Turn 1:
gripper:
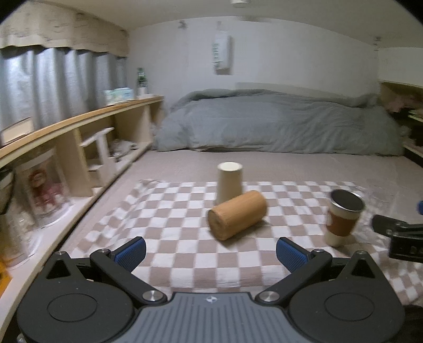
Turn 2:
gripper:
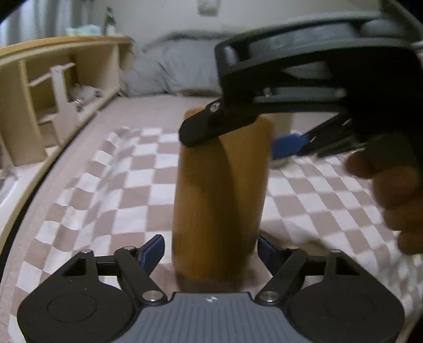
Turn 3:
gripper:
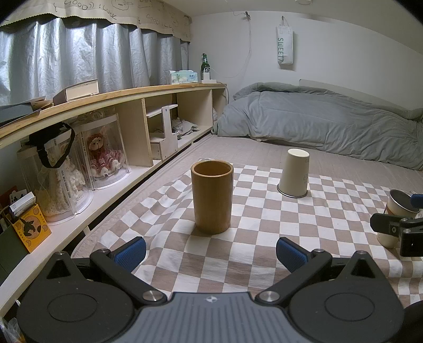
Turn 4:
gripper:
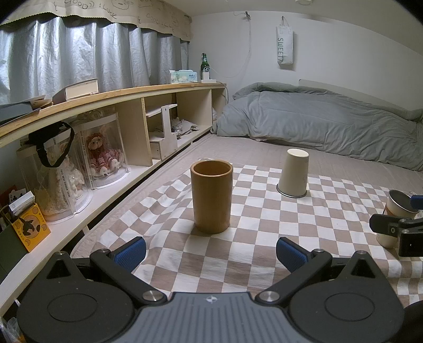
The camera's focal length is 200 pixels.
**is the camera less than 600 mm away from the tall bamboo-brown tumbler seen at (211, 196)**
Yes

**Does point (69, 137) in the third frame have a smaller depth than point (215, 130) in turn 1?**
Yes

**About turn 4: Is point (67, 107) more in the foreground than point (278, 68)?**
Yes

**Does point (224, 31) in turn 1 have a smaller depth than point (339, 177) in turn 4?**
No

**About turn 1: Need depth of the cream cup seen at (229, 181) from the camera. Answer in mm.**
466

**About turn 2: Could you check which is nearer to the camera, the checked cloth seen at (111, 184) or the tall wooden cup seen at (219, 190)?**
tall wooden cup

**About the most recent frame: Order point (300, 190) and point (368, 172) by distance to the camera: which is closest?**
point (300, 190)

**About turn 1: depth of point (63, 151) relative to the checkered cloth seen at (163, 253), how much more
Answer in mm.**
150

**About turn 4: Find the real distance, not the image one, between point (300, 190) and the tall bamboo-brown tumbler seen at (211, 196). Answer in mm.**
259

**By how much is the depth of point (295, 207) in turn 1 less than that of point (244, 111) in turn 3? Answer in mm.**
605

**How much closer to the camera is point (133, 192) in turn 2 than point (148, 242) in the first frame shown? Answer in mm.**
148

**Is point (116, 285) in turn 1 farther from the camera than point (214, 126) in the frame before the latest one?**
No

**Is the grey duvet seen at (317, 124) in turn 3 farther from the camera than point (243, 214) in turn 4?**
Yes

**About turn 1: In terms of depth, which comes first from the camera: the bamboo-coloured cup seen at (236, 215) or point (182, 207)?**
bamboo-coloured cup seen at (236, 215)

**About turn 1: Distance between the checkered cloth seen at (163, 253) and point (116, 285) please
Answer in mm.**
316

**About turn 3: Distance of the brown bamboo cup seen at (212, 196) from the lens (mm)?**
319

